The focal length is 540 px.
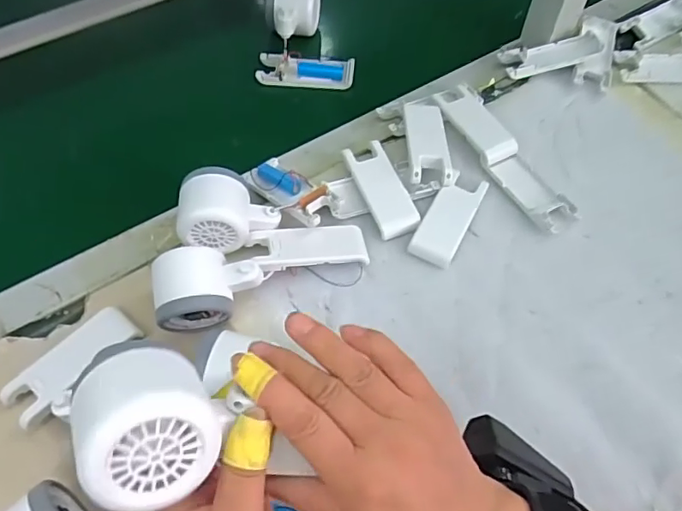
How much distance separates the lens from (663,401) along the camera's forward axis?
0.41m

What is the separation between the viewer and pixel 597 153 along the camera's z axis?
0.52 metres

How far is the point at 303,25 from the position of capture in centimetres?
59.7

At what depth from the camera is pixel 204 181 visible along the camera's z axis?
0.45 m

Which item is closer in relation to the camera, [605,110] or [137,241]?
[137,241]

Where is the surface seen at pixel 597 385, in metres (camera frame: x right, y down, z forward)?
(0.197, 0.100, 0.419)

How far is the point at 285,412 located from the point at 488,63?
47.1cm

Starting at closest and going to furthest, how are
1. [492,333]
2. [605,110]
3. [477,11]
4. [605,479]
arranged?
[605,479] → [492,333] → [605,110] → [477,11]

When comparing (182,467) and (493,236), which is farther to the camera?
(493,236)

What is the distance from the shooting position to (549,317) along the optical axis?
447 mm

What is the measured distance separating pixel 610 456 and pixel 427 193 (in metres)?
0.26

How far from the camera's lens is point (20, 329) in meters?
0.44

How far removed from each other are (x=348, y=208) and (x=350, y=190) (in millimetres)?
18

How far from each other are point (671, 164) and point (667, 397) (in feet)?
0.70

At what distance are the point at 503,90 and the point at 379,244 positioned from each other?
23.1 centimetres

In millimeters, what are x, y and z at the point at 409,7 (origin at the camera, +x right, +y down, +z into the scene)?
(106, -381, 836)

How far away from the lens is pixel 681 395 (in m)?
0.41

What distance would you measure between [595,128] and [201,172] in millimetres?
381

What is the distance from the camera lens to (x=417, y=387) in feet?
0.90

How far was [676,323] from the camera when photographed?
44.3 centimetres

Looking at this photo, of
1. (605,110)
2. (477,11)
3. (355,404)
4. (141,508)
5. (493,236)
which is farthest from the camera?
(477,11)

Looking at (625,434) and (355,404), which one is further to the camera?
(625,434)

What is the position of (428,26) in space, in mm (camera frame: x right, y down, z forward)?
(134, -350, 831)
